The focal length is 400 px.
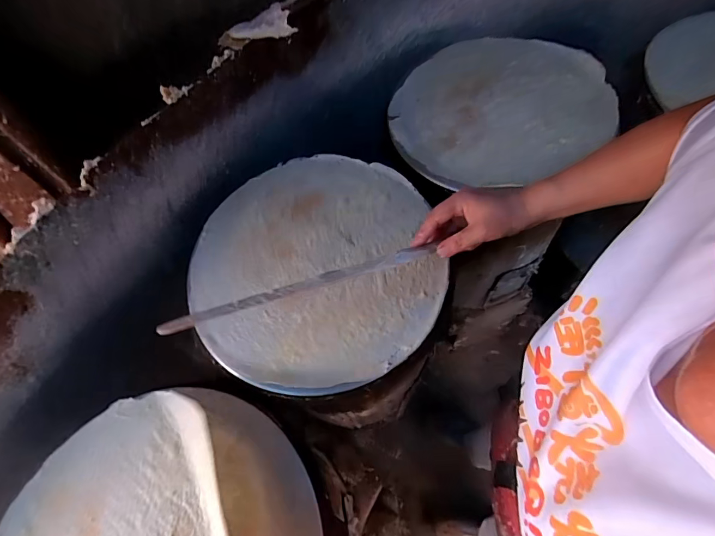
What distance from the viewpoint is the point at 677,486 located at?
0.20 metres

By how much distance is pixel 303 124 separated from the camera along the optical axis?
82.4cm

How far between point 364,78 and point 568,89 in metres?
0.40

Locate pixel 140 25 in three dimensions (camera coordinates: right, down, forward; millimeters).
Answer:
(-500, -560, 921)

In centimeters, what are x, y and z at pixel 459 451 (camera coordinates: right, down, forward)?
(31.6, 56.7, 123.3)

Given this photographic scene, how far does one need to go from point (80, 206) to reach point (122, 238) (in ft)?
0.33

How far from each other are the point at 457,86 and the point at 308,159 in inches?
12.13

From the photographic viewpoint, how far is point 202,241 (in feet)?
2.03

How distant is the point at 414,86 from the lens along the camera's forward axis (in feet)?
2.40

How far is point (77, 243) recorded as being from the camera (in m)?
0.56

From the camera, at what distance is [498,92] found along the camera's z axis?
0.70m

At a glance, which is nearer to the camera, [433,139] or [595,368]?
[595,368]

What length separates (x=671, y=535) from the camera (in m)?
0.20

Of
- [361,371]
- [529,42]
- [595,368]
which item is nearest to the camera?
[595,368]

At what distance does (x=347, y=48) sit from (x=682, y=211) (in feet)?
2.26

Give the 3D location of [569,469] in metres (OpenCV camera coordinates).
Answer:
(0.147, 0.140, 0.277)

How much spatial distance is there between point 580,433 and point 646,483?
63 millimetres

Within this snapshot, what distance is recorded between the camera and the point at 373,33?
31.14 inches

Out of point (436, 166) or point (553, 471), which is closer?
point (553, 471)

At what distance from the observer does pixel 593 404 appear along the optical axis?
0.27 m

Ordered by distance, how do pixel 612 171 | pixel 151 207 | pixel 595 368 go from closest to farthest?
pixel 595 368 < pixel 612 171 < pixel 151 207

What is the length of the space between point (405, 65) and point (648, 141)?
2.045 ft

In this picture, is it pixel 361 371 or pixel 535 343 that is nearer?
pixel 535 343
